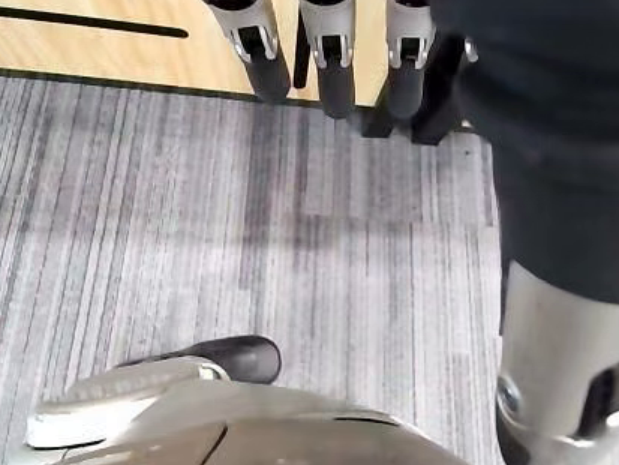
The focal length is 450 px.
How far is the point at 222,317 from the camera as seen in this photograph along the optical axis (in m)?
0.625

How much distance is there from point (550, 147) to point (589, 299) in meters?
0.028

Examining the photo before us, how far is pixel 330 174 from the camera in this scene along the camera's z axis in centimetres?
67.8

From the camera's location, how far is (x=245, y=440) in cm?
15.5

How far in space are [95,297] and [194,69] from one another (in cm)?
31.6

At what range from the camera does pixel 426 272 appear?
650mm

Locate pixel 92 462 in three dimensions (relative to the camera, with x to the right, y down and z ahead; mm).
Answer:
(-70, 75, 164)

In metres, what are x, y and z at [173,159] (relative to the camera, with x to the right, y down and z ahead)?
(-0.187, -0.103, 0.677)

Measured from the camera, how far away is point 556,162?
0.195 ft

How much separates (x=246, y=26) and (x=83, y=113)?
62.9 centimetres

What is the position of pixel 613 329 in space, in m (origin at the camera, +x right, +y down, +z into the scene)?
(0.051, 0.017, 0.070)

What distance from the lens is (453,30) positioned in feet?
0.216

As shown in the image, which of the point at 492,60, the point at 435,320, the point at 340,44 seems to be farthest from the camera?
the point at 435,320

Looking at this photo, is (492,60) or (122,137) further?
(122,137)

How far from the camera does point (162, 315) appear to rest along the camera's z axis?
2.039 ft

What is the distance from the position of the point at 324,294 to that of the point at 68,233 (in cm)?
34.0

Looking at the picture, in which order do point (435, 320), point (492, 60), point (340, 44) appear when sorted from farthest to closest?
point (435, 320) > point (340, 44) > point (492, 60)

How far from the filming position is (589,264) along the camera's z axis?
0.067m

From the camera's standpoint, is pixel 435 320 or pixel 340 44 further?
pixel 435 320

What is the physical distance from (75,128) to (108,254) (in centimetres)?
18.5

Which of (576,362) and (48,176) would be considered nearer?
(576,362)

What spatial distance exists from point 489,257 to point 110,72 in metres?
0.585

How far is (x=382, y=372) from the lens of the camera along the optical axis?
61.1 cm
